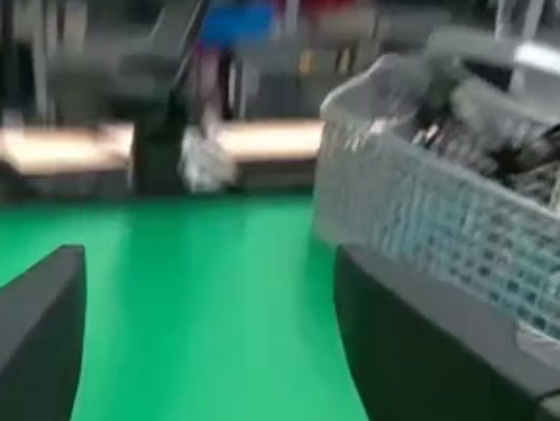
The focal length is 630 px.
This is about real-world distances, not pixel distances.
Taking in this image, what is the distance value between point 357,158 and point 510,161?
0.120m

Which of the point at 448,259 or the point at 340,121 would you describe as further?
the point at 340,121

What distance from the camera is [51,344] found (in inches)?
3.09

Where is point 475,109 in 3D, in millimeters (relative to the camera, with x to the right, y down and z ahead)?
(147, -79, 518)

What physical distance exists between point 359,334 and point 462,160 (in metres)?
0.461

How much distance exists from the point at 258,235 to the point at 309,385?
0.630 feet

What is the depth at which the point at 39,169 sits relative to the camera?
0.671 m

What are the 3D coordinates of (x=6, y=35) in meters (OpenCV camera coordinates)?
(-1.218, -0.780, 2.589)

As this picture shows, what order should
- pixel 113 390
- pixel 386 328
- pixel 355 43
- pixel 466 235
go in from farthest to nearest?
pixel 355 43 > pixel 466 235 > pixel 113 390 > pixel 386 328

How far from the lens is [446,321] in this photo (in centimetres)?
8.3

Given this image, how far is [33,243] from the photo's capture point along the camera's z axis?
572 millimetres

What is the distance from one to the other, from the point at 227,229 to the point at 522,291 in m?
0.265

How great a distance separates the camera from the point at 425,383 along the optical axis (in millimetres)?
84

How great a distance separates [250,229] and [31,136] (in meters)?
0.329

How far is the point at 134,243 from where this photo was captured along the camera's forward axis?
592 mm

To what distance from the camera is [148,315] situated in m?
0.505

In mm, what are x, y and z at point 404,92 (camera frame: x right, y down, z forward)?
(108, -108, 591)

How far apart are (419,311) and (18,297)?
5.1 centimetres

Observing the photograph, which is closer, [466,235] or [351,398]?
[351,398]

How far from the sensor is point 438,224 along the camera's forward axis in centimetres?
52.1

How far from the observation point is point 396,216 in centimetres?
55.2

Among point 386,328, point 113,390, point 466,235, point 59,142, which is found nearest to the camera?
point 386,328

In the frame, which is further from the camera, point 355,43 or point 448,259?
point 355,43
